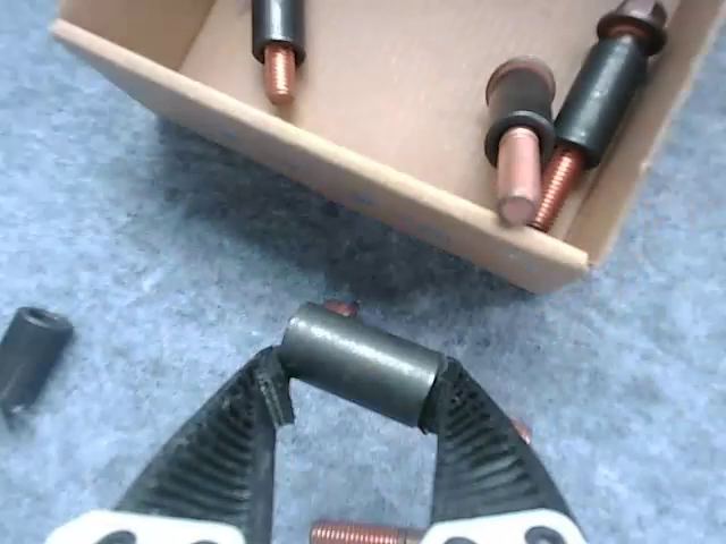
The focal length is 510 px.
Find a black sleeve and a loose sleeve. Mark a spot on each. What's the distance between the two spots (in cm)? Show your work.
Black sleeve: at (360, 364), depth ≈ 11.2 cm
Loose sleeve: at (27, 355), depth ≈ 16.7 cm
Offset across the image ≈ 11.0 cm
Depth offset = 16.7 - 11.2 = 5.5 cm
Straight-line distance = sqrt(offset across the image^2 + depth offset^2) = sqrt(11.0^2 + 5.5^2) = 12.3 cm
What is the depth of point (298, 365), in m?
0.115
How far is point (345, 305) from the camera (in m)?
0.159
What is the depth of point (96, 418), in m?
0.176
